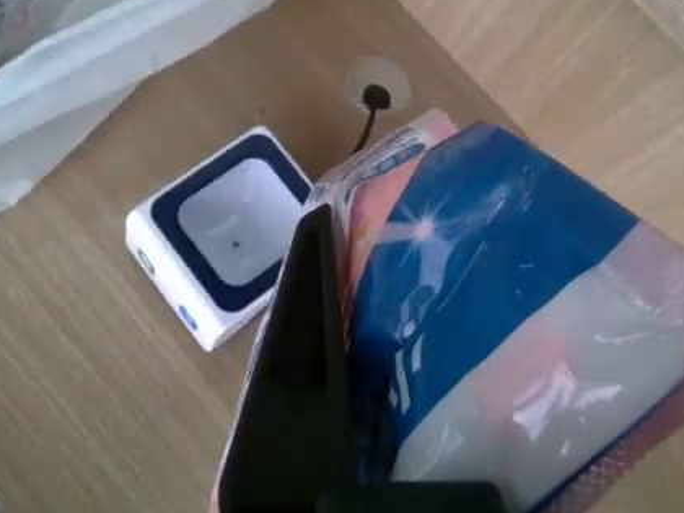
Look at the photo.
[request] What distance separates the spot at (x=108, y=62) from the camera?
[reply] Around 294 millimetres.
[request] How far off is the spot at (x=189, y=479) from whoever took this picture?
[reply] Around 325 millimetres.
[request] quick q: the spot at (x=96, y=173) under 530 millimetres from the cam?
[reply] Yes.
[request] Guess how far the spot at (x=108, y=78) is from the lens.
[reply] Around 303 millimetres.
